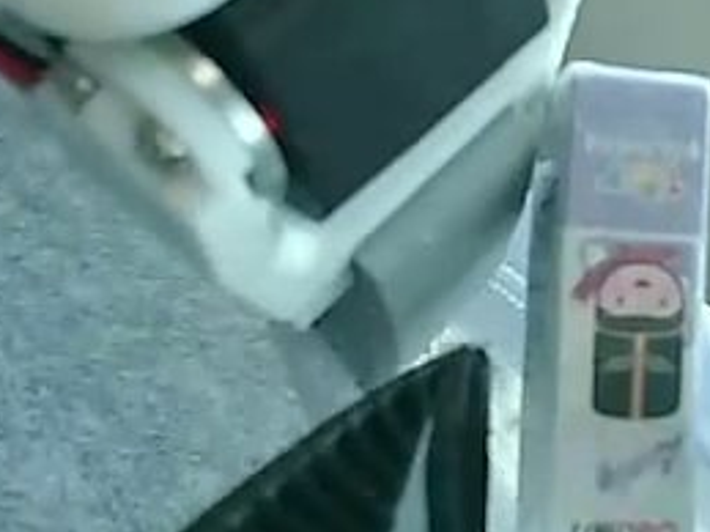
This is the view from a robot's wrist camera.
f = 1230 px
<question>Distance of the small lilac-and-white eraser at column 618, row 338 from camera < 6 cm?
[a] No [b] Yes</question>
<answer>a</answer>
<question>Distance of point column 138, row 475 from camera < 50 cm?
[a] No [b] Yes</question>
<answer>b</answer>
<question>Distance of point column 415, row 516 from camera < 8.5 cm?
[a] Yes [b] No</question>
<answer>b</answer>
<question>Distance of point column 127, row 418 from camera < 84 cm?
[a] No [b] Yes</question>
<answer>b</answer>
<question>Distance of point column 6, row 193 from camera < 35 cm?
[a] No [b] Yes</question>
<answer>a</answer>
<question>Distance of point column 390, row 311 from camera < 7 cm?
[a] Yes [b] No</question>
<answer>b</answer>
